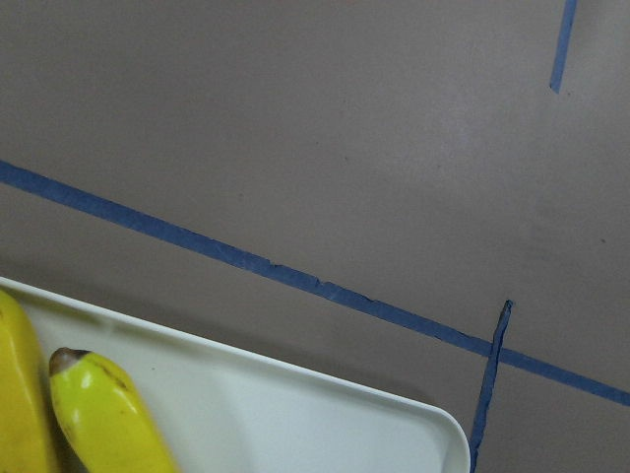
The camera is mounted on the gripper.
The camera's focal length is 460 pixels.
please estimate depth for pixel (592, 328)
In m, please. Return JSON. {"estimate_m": 0.34}
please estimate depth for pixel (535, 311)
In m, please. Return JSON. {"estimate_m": 0.33}
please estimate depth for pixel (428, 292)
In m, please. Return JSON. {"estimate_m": 0.30}
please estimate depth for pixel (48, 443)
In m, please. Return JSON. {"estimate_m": 0.19}
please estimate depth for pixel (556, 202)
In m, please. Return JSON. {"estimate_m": 0.34}
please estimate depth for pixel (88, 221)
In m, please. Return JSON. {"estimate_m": 0.23}
